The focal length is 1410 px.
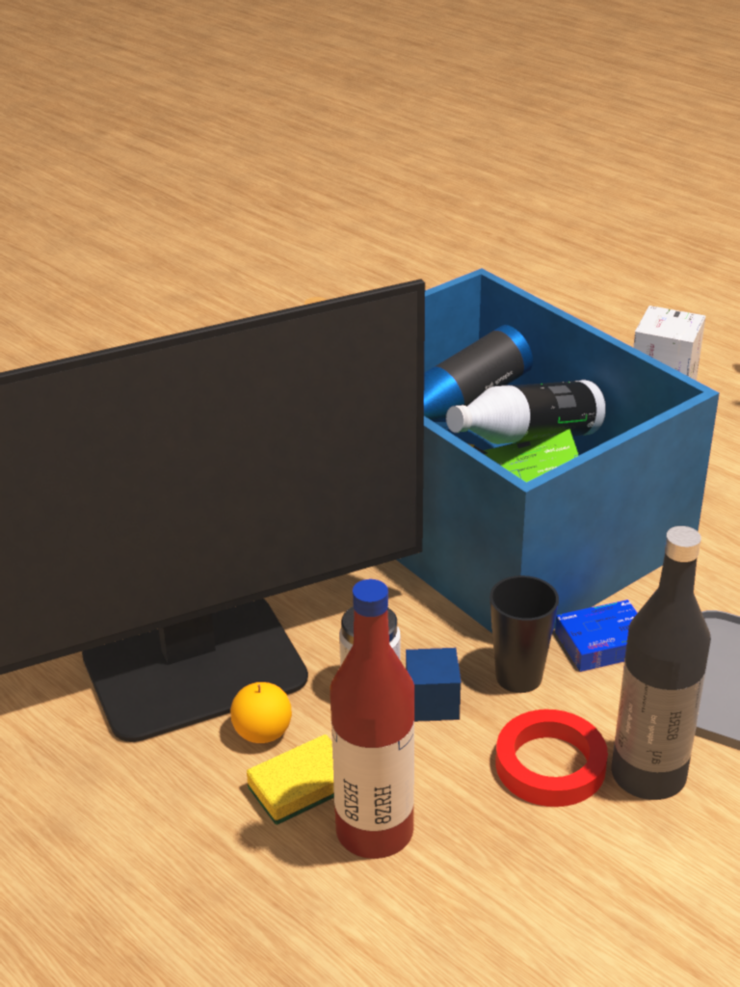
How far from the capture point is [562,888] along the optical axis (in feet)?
4.312

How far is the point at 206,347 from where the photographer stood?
1340 mm

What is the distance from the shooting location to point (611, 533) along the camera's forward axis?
5.210 feet

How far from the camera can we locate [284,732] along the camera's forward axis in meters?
1.459

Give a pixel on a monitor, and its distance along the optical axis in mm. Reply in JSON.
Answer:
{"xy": [205, 496], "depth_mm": 1436}

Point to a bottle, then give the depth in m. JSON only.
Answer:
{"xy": [663, 679], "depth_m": 1.304}

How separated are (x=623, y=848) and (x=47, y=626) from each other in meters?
0.614

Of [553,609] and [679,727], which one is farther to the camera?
[553,609]

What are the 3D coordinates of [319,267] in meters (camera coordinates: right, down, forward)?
(-0.084, -0.374, 2.338)

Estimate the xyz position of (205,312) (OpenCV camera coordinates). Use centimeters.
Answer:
(-25.8, -28.4, 221.9)

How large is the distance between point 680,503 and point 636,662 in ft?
1.272

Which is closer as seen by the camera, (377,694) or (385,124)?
(377,694)

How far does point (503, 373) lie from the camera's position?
1.731 metres

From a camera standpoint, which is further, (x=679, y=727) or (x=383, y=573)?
(x=383, y=573)

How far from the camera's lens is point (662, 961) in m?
1.249

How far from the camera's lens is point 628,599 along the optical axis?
1646 mm

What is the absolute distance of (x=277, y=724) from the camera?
1440 mm

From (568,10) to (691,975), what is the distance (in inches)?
106.51

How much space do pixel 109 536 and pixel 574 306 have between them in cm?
105.0
